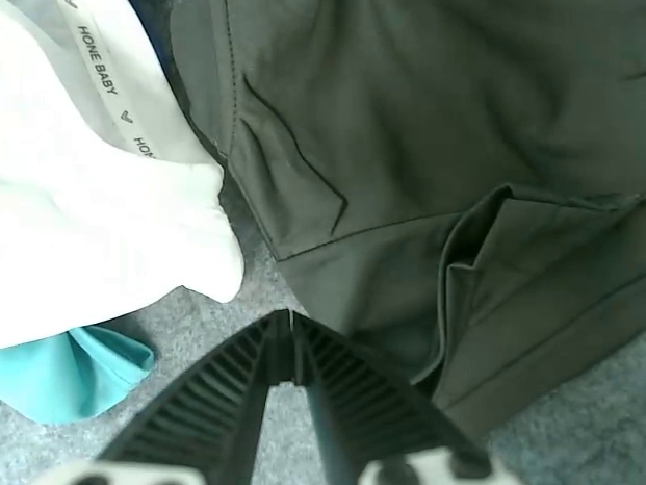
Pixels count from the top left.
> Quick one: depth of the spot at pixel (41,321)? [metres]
approximately 0.194 metres
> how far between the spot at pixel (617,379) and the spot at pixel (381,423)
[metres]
approximately 0.155 metres
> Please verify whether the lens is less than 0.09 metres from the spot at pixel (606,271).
no
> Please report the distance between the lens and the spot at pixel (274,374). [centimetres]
approximately 11.9 centimetres
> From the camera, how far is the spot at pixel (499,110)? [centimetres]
approximately 19.2 centimetres
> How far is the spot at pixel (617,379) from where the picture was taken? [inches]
approximately 7.7 inches
